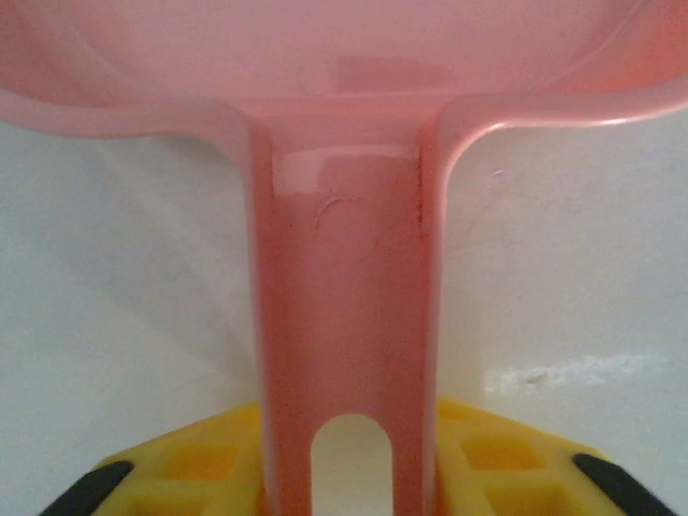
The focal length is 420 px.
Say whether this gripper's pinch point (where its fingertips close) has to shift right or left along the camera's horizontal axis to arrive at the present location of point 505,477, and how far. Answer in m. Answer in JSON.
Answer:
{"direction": "right", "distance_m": 0.023}

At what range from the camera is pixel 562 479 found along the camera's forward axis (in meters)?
0.064

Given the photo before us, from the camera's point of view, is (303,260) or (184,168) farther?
(184,168)

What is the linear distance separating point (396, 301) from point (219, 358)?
0.050 meters

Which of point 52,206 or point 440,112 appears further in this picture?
point 52,206

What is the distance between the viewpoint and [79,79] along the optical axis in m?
0.080

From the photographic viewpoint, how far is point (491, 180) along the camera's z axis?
3.43 inches

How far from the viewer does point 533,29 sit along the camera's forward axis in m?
0.081

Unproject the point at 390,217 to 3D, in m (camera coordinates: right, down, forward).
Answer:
(0.007, -0.006, 0.061)

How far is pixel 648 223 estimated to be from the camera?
0.287 feet

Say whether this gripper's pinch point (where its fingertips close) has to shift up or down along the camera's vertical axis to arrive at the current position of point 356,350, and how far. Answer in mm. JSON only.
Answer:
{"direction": "up", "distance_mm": 21}

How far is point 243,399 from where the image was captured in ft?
0.316

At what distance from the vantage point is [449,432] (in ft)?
0.246

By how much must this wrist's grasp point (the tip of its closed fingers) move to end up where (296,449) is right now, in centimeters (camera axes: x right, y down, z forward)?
(-0.9, -0.5, -2.8)

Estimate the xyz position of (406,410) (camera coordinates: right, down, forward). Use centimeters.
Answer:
(1.0, 2.3, 6.5)

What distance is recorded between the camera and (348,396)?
6.5 cm

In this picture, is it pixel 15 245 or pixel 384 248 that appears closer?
pixel 384 248

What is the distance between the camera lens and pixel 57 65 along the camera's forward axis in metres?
0.079

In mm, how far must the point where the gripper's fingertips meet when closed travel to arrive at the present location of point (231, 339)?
32

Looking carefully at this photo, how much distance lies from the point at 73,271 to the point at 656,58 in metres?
0.121

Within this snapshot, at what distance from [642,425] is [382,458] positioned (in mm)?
59

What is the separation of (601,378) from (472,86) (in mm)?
69

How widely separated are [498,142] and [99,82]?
8.0 cm

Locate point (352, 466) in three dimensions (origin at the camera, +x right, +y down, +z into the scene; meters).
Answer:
(0.002, 0.048, 0.097)

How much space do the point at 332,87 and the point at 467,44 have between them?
0.028 meters
